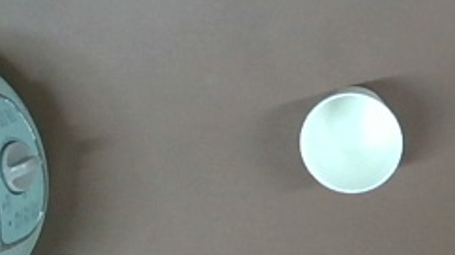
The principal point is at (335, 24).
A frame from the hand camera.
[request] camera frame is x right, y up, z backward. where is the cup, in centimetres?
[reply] (1.3, -8.6, -54.7)
